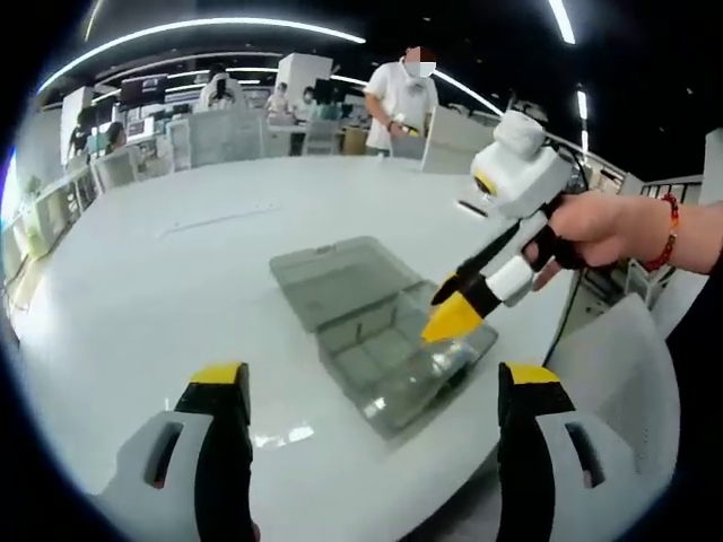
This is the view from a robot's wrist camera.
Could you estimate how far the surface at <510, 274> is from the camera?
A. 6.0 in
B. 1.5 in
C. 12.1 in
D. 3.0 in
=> A. 6.0 in
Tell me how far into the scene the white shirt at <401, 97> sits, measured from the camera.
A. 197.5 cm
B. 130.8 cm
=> B. 130.8 cm
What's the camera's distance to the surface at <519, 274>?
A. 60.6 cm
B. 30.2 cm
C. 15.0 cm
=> C. 15.0 cm
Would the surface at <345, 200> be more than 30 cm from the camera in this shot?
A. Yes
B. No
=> A. Yes
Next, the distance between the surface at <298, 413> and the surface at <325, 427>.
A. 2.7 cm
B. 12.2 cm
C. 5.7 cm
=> A. 2.7 cm
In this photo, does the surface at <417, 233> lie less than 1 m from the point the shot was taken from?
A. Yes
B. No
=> A. Yes
